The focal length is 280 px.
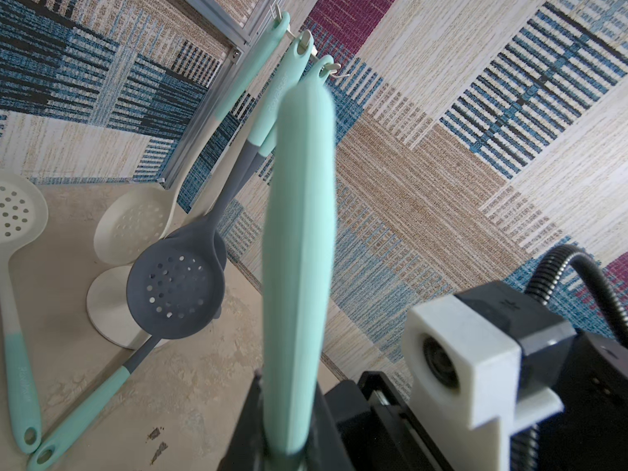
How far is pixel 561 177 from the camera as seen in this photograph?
50.6 cm

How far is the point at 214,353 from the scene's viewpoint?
1.461 feet

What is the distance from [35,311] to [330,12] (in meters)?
0.66

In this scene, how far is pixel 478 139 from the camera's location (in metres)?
0.52

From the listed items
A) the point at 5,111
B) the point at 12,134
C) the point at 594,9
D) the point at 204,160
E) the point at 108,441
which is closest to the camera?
the point at 108,441

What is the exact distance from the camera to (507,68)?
49.0 centimetres

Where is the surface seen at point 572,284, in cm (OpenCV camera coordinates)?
(43.6, 7.7, 52.8)

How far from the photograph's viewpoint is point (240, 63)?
611mm

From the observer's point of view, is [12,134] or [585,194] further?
[585,194]

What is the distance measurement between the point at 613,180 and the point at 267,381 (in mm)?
655

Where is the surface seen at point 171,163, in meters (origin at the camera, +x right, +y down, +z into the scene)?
(-0.376, -0.176, 0.687)

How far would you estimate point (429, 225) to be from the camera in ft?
1.87

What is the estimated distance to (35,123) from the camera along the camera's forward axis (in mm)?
377

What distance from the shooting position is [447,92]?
51.8 centimetres

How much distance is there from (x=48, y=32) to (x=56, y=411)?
43.1cm

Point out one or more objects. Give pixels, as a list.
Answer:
- handle (298, 241)

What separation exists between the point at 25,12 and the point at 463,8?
641 millimetres

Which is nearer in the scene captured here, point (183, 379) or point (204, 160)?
point (183, 379)
